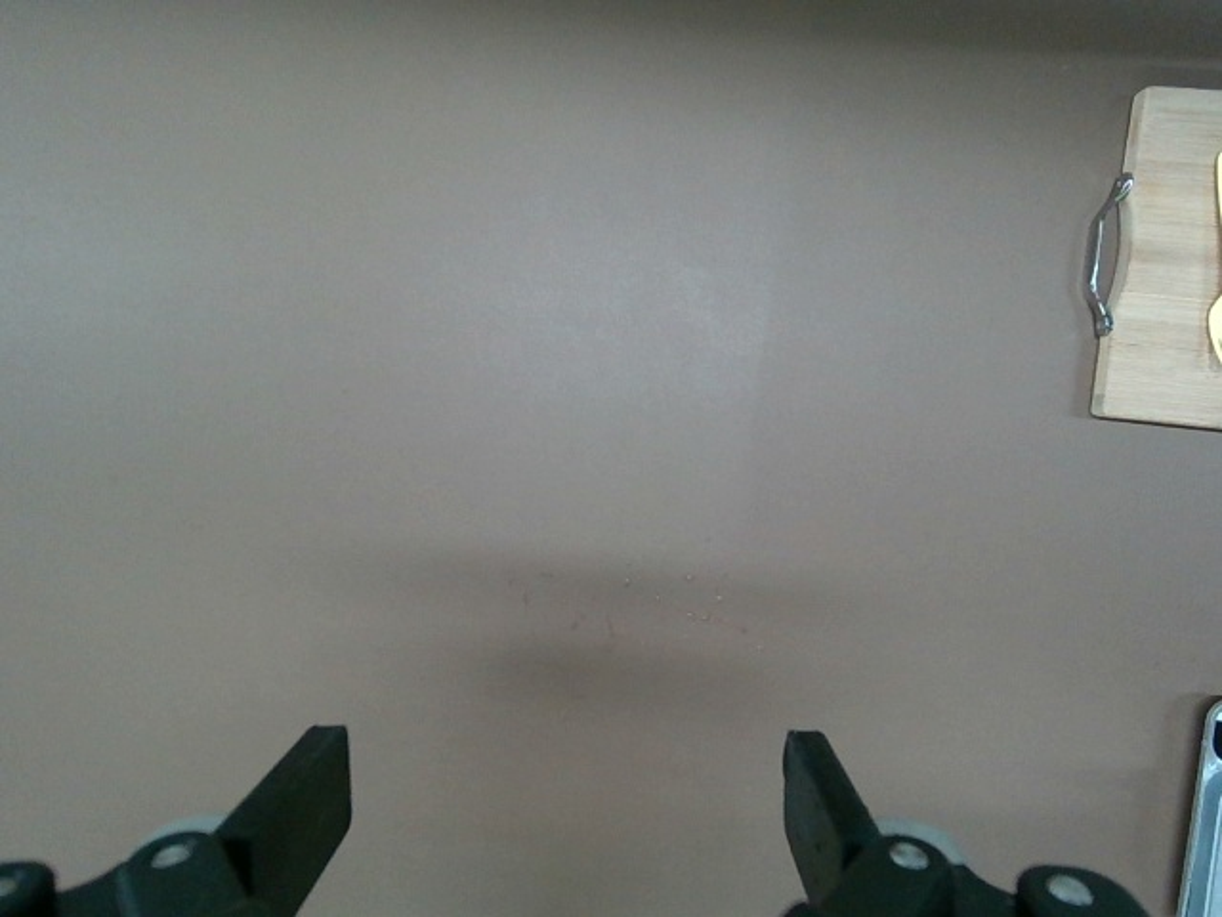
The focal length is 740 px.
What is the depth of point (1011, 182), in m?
0.543
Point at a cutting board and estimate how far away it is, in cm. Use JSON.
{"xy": [1156, 371], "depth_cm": 53.9}
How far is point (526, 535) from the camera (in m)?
0.576
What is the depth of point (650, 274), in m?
0.558
